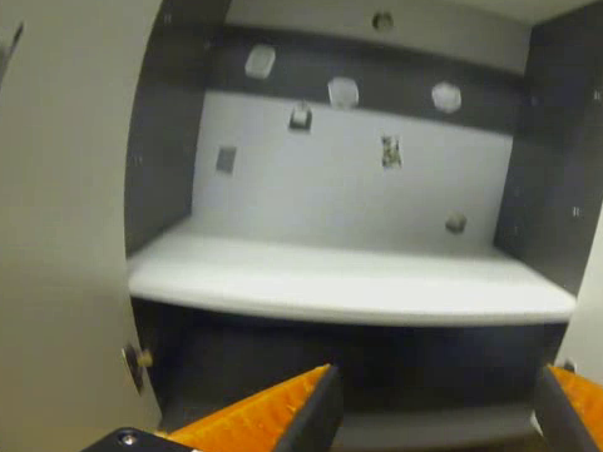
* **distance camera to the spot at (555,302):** 34 cm
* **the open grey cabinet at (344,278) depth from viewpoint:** 40 cm
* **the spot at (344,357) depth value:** 54 cm
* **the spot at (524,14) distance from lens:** 47 cm
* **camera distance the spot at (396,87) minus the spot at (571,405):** 46 cm
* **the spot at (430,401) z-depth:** 44 cm
